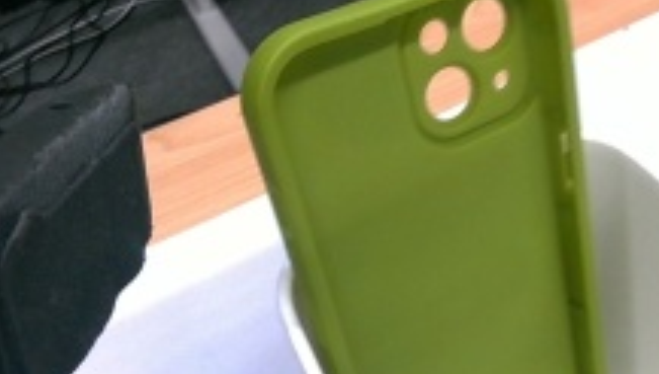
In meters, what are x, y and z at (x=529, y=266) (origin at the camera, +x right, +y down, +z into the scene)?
(0.054, 0.021, 0.176)

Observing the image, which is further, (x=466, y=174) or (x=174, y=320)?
(x=174, y=320)

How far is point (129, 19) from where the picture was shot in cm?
176.0

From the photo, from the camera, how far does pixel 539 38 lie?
0.494 ft

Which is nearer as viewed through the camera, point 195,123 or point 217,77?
point 195,123

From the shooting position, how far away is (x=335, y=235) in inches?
5.92

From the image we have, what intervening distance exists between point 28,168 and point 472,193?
110 mm

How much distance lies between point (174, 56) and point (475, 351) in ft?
5.05

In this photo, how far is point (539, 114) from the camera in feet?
0.53

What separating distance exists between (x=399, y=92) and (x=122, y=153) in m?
0.07

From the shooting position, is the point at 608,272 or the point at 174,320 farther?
the point at 174,320

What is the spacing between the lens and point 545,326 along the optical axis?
18.5 centimetres

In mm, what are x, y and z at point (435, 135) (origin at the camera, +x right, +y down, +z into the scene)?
(25, -12, 153)

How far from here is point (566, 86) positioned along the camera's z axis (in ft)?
0.50

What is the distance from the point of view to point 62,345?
0.254 ft

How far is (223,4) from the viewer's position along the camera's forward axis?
1.69 metres

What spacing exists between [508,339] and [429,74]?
8.0 cm

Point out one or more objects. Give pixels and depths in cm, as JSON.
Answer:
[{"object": "phone case", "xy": [438, 253], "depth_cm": 16.3}]
